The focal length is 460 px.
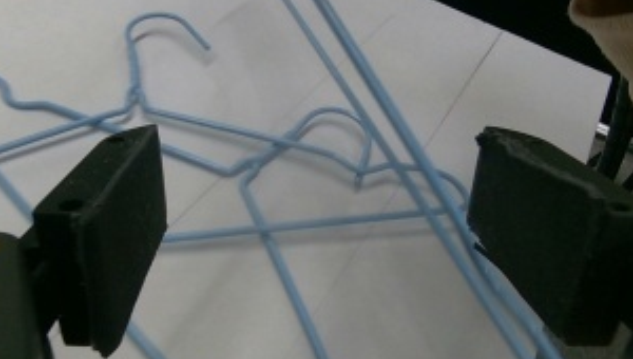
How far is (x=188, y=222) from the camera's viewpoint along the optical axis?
0.254 meters

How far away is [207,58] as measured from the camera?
349mm

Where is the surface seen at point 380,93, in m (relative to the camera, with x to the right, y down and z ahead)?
(0.047, -0.063, 0.346)

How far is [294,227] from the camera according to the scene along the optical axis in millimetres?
266

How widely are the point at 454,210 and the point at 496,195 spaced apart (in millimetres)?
195

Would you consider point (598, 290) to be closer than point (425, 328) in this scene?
Yes

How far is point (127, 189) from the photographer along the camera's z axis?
0.087m

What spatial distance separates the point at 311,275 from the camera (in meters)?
0.249

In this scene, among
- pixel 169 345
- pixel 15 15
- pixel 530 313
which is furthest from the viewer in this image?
pixel 15 15

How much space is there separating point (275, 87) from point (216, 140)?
0.071m

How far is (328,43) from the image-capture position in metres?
0.390

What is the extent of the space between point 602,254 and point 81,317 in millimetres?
88

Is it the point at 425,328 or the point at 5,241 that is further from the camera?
the point at 425,328

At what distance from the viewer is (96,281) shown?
0.075 m

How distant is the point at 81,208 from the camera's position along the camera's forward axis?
0.242ft

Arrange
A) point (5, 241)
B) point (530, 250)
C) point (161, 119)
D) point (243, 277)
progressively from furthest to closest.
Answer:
point (161, 119) → point (243, 277) → point (530, 250) → point (5, 241)

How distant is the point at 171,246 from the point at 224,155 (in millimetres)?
73

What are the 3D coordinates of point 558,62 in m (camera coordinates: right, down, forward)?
(0.223, -0.108, 0.439)

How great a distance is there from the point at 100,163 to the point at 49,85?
0.258 m

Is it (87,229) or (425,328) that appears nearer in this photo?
(87,229)

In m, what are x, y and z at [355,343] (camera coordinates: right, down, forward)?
(0.019, 0.083, 0.230)

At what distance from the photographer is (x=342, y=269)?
25.6 cm
